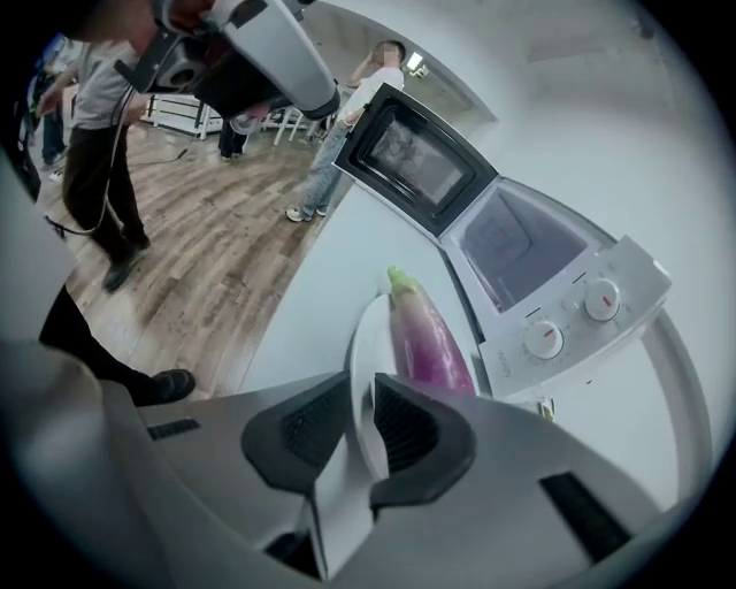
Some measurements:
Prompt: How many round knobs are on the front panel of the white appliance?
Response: Two knobs

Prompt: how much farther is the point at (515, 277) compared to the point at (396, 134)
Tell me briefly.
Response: 12.1 centimeters, approximately.

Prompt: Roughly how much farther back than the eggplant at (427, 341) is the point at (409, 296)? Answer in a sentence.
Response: It's 2.4 centimeters deeper.

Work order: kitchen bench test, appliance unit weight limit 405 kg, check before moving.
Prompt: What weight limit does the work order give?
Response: The work order gives a weight limit of 405 kg.

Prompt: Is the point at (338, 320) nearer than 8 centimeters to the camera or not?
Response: nope

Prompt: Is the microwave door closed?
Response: No, the microwave door is open.

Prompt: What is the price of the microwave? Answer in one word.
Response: Unknown

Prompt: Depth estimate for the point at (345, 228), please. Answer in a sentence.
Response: It's 24.1 centimeters away.

